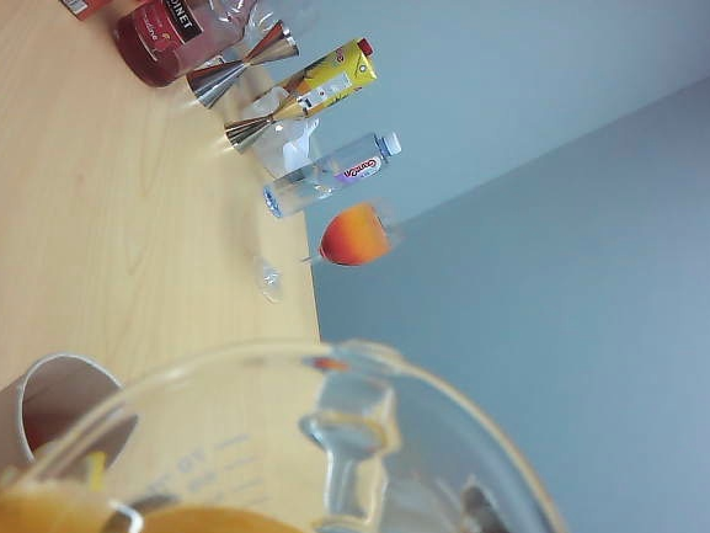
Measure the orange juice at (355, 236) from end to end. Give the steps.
Real size ≈ 9.1 cm
Edge pixels: (321, 253), (381, 224)
Apparent size = √((381 - 321)² + (253 - 224)²) = 67 px
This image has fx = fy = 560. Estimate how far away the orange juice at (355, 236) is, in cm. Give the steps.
Distance = focal length × real size / apparent size = 560 × 9.1 / 67 = 76.1 cm
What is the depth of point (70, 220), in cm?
47.5
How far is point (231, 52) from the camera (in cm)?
84.0
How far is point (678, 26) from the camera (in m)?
2.098
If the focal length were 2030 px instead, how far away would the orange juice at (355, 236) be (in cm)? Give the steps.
Distance = focal length × real size / apparent size = 2030 × 9.1 / 67 = 275.7 cm
